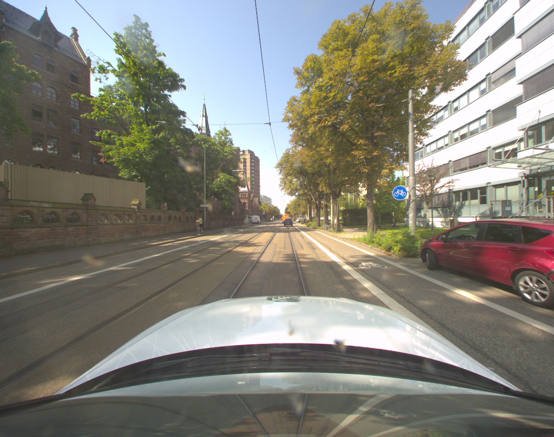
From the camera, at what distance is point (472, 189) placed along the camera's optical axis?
21458mm

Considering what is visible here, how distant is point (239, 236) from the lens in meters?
17.6

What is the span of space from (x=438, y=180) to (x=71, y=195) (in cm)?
2941

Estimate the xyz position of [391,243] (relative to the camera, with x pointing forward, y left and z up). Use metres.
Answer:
(8.85, -4.72, -1.13)

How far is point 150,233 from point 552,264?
1959cm

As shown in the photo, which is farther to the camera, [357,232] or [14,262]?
[357,232]

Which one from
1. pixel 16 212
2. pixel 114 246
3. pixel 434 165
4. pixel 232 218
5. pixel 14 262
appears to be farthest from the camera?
pixel 232 218

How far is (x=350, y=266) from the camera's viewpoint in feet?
21.6

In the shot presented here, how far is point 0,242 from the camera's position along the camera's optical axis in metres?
7.72

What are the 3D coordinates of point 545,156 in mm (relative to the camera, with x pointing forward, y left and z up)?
(12490, -15939, 3604)

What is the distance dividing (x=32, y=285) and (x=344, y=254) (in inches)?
372

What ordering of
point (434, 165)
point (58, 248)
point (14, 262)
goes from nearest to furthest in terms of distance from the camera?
1. point (14, 262)
2. point (58, 248)
3. point (434, 165)

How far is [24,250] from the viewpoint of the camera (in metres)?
8.40

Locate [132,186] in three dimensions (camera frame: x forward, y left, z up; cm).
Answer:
(1706, 1224, 251)

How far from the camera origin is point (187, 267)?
6.57m

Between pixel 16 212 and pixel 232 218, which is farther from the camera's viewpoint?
pixel 232 218

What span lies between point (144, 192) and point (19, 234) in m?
10.2

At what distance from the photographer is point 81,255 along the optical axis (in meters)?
8.76

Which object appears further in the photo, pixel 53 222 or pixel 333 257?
pixel 53 222

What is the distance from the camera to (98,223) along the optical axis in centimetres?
1185

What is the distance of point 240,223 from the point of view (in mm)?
49276

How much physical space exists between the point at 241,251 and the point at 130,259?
4.36 m

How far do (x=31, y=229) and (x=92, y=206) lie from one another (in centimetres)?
287
